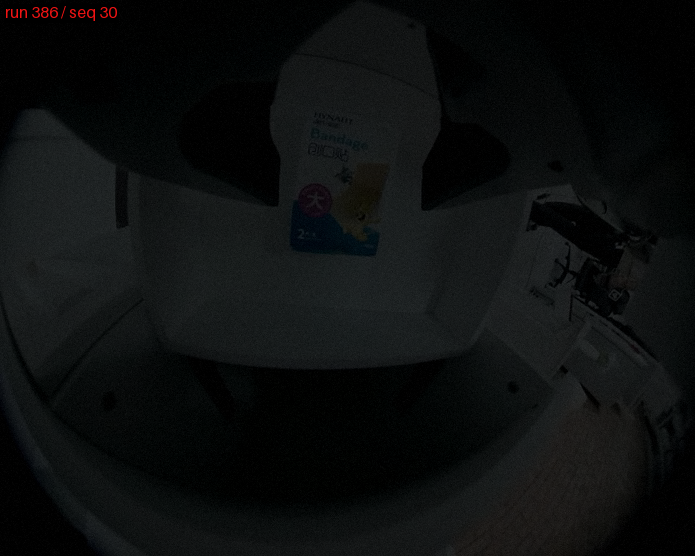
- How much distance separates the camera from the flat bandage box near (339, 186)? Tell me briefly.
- About 142 millimeters from the camera.
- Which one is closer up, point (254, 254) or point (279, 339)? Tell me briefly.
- Closer: point (279, 339)
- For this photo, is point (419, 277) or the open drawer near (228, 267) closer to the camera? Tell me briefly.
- Closer: the open drawer near (228, 267)
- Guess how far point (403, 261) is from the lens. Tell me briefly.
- 205 millimeters, roughly.
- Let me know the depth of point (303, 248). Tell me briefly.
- I'd estimate 153 millimeters.
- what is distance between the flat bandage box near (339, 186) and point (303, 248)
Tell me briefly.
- Just about 69 millimeters.
